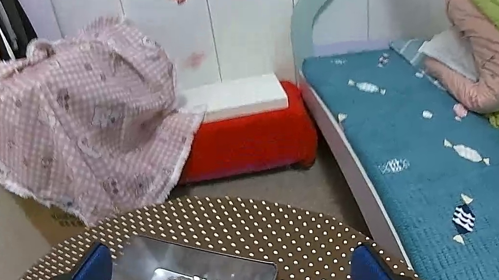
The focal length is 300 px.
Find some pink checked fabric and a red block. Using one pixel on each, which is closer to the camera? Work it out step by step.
Pink checked fabric: pixel (79, 127), depth ≈ 77.3 cm
Red block: pixel (280, 138), depth ≈ 127.7 cm
Compare the depths: 77.3 < 127.7
Closer to the camera: pink checked fabric
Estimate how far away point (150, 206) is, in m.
0.400
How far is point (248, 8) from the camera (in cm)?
125.4
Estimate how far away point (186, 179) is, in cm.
137.4
